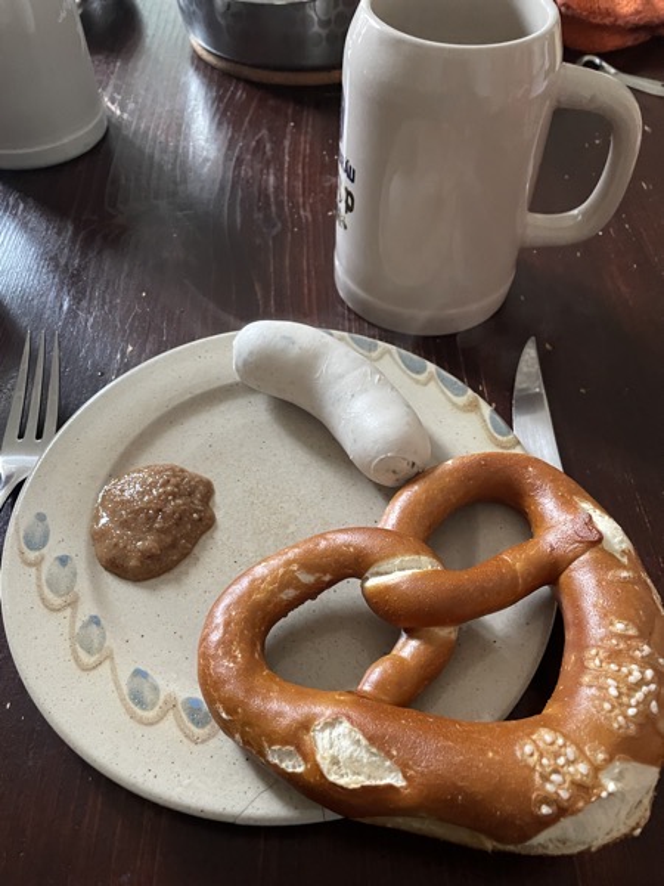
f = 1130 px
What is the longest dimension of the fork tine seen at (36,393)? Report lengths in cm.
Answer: 4.9 cm
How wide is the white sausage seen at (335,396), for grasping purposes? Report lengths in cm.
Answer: 3.4 cm
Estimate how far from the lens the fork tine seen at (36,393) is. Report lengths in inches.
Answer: 21.4 in
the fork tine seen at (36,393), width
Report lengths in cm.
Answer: 0.4 cm
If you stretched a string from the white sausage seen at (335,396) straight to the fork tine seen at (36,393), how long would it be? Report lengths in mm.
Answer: 148 mm
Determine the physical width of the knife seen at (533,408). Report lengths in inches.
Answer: 0.7 in
